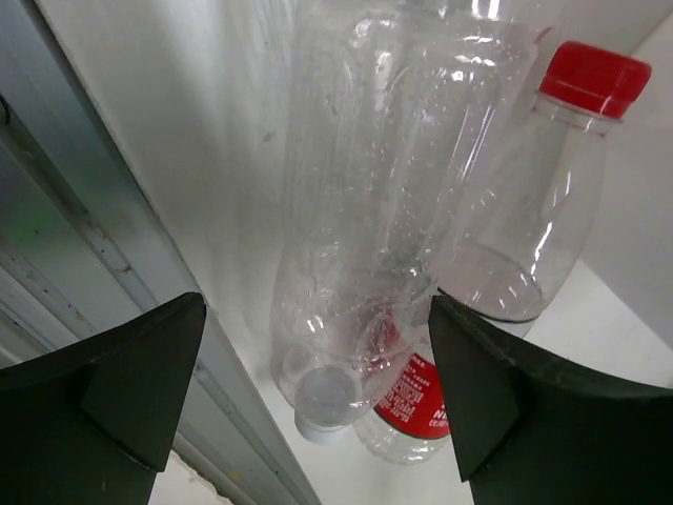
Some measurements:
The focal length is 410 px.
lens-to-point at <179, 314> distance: 12.8 cm
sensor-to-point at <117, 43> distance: 11.3 cm
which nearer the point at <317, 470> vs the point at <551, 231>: the point at <551, 231>
